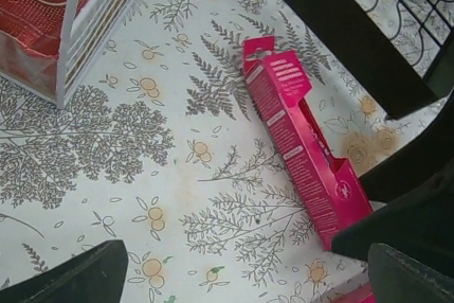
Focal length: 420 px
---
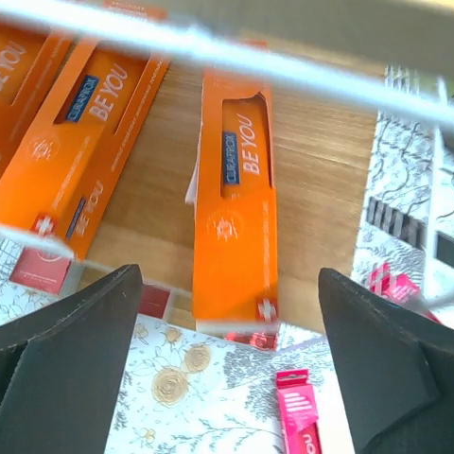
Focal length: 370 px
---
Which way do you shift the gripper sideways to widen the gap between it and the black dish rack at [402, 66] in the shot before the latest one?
left

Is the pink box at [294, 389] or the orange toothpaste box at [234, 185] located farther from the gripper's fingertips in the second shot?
pink box

